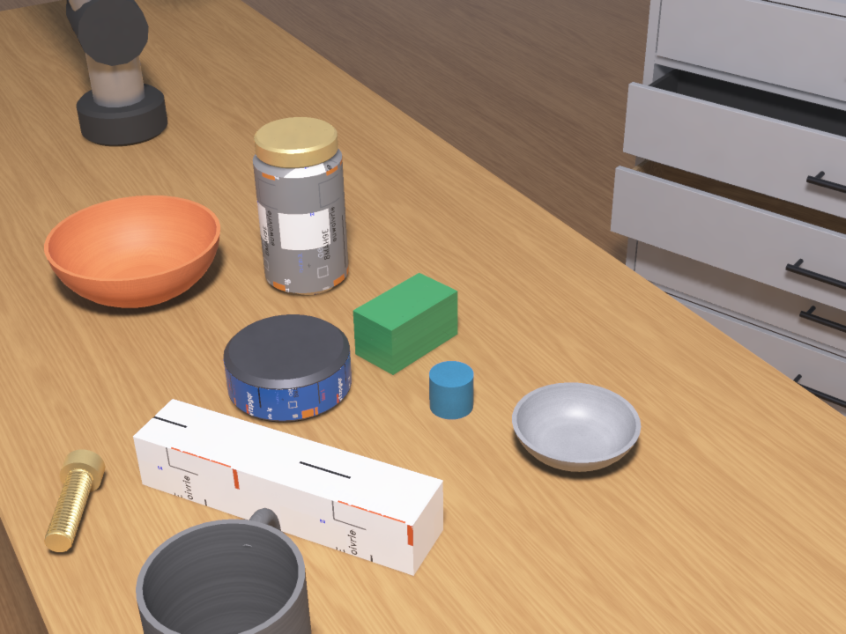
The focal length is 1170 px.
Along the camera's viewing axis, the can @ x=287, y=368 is 30.0 inches out.
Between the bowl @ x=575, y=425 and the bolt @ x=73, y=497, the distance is 12.4 inches.
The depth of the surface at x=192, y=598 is 22.7 inches.
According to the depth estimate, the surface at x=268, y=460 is 26.7 inches from the camera.
